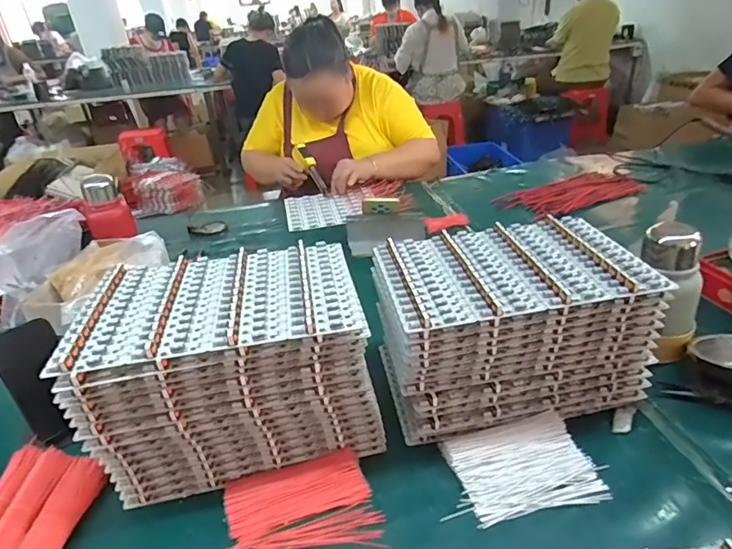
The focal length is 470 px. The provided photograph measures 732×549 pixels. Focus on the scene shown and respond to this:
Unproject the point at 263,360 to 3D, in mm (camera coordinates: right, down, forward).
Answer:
(-103, 87, 472)

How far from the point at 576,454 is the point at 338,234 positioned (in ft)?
2.355

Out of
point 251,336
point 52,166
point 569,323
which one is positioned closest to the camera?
point 251,336

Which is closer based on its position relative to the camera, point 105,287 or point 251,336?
point 251,336

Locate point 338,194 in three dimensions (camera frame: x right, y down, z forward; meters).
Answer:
(-0.071, -0.210, 1.226)

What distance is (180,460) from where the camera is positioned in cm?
51.1

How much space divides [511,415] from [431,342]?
16.5cm

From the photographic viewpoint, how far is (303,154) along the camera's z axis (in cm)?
128.1

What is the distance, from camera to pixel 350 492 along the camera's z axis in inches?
20.20

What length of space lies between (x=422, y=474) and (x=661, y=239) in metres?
0.422

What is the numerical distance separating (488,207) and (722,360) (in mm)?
619

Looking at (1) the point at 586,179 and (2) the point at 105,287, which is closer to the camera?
(2) the point at 105,287

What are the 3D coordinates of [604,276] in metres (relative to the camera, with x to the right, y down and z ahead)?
(0.267, 0.002, 0.525)

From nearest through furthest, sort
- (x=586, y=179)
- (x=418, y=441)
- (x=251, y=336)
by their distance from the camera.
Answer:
(x=251, y=336) → (x=418, y=441) → (x=586, y=179)

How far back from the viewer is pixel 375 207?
945mm

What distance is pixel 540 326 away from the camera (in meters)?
0.505

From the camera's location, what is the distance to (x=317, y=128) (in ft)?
4.377

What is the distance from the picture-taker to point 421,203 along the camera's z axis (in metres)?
1.158

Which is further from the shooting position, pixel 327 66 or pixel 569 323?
pixel 327 66

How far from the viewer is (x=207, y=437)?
504mm

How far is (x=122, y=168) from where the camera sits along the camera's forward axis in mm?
2331

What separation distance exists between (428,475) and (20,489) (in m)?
0.439

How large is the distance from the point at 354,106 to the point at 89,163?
5.388 ft
